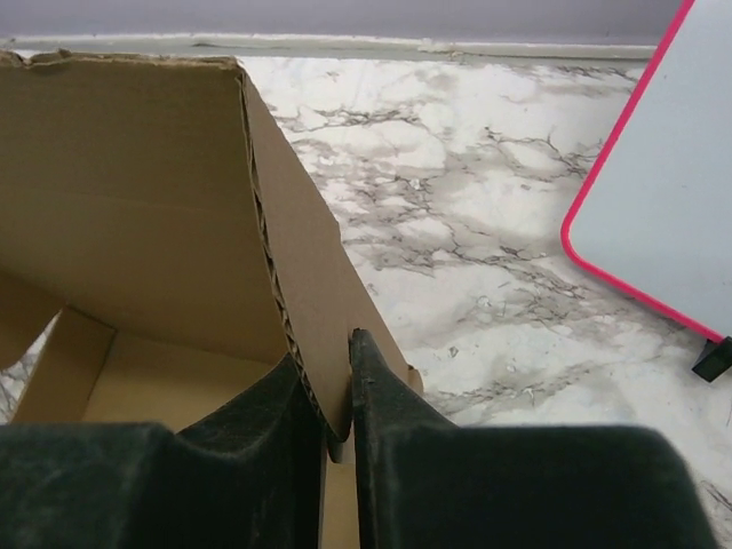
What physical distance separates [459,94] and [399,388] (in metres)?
0.422

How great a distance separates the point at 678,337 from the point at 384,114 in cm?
30.4

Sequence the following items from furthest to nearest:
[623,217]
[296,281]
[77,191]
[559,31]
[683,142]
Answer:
[559,31] > [623,217] > [683,142] > [77,191] > [296,281]

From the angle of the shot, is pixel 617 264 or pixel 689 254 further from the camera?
pixel 617 264

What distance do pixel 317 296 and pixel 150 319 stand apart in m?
0.236

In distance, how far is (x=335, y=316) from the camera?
12.6 cm

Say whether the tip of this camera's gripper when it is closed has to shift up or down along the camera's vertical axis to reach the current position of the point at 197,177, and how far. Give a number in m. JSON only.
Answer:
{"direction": "up", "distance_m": 0.043}

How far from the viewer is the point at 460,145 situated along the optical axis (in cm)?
43.8

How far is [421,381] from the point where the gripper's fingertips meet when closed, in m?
0.216

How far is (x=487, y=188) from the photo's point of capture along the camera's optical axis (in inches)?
16.33

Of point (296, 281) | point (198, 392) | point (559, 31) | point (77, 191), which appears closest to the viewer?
point (296, 281)

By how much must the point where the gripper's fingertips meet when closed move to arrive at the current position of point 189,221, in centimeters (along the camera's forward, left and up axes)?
(-0.2, 4.5, 3.6)

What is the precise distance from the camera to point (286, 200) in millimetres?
103

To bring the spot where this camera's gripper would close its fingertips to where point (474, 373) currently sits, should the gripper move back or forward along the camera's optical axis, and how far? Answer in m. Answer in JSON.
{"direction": "forward", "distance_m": 0.202}

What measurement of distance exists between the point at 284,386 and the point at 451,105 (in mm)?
415

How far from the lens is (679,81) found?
0.960 feet

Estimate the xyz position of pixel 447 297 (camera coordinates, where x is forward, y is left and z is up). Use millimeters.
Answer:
(379, -62, -18)

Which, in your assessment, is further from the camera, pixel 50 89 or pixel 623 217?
pixel 623 217

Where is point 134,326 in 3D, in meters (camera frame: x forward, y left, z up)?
(0.348, 0.165, -0.037)

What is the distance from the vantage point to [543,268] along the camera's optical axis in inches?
14.84

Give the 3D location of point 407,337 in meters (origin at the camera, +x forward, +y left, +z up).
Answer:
(0.369, -0.031, -0.047)

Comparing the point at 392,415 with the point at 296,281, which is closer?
the point at 392,415

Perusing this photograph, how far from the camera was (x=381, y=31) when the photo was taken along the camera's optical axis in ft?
1.696

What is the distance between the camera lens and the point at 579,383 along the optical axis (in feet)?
1.106

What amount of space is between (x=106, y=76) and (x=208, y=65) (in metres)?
0.023

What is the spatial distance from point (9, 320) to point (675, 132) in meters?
0.417

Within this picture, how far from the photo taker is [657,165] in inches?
12.18
